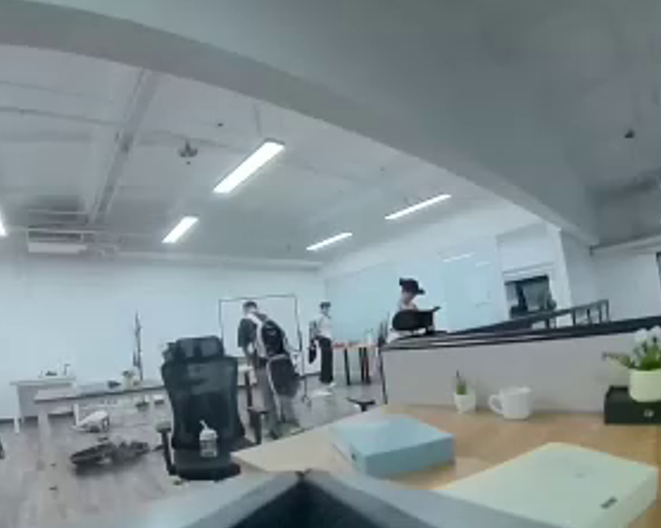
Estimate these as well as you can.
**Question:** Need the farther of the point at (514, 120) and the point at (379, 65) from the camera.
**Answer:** The point at (514, 120)

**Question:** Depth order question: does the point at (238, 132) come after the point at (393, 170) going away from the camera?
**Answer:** No

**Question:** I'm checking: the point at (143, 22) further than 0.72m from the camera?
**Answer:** Yes

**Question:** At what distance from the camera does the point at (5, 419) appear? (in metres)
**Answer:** 3.81m

